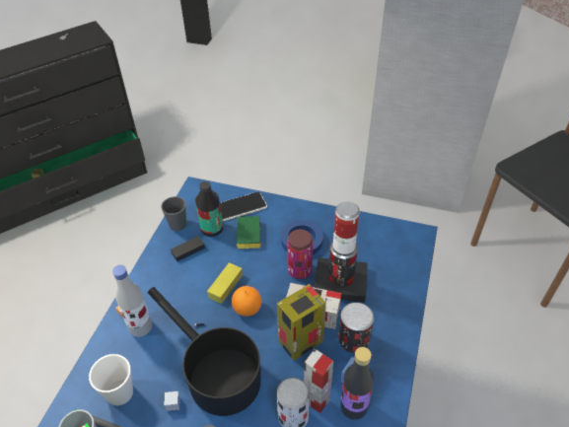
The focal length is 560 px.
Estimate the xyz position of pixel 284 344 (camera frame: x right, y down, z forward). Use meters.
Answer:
(0.000, 0.310, 1.323)

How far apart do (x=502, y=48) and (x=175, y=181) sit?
1.615 m

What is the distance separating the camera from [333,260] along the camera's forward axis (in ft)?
4.490

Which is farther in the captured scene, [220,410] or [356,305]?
[356,305]

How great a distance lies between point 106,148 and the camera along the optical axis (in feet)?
9.108

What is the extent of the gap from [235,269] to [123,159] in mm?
1387

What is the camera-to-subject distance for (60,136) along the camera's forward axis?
2.459 m

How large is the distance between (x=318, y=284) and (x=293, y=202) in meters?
0.325

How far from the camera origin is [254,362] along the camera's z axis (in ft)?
4.289

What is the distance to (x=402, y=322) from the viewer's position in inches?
54.71

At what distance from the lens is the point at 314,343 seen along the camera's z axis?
1.328 metres

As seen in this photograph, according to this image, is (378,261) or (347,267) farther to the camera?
(378,261)

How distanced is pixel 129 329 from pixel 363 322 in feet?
1.851

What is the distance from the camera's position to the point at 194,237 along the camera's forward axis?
62.52 inches

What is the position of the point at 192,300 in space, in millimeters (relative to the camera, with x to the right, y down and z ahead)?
(-237, 225, 1441)

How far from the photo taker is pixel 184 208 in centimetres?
155.6
